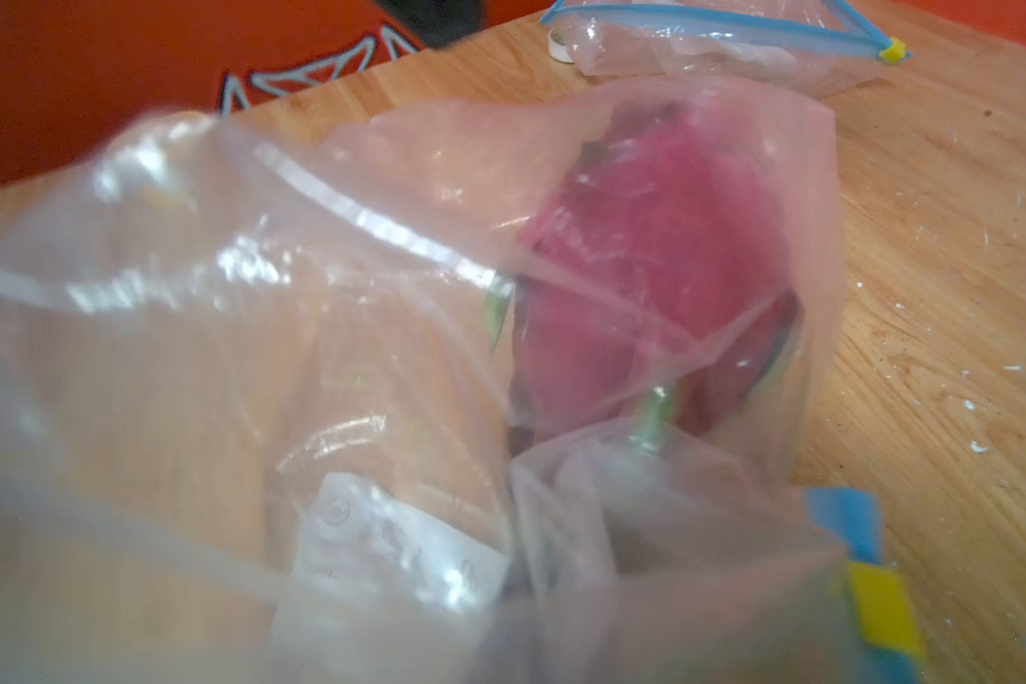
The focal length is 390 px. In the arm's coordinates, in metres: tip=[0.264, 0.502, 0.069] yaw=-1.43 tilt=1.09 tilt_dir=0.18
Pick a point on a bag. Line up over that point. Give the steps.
Bag: at (811, 47)
Going straight down, the gripper lands at: (561, 591)
Error right in the picture ≈ 0.159 m
Error up in the picture ≈ 0.271 m
Picture right, in the arm's axes = (cos(yaw), sin(yaw)) = (cos(-1.43), sin(-1.43)) = (0.140, -0.990)
Picture up, in the arm's axes = (-sin(yaw), cos(yaw)) = (0.990, 0.140)
Move = error right × picture right + error up × picture up = 0.159 × (0.140, -0.990) + 0.271 × (0.990, 0.140) = (0.291, -0.119) m
New position = tip + move = (0.264, 0.502) + (0.291, -0.119) = (0.555, 0.383) m
Length of the move = √(0.291² + (-0.119)²) = 0.314 m
Already lined up (within 0.02 m)? 0.314 ≥ 0.02, so no
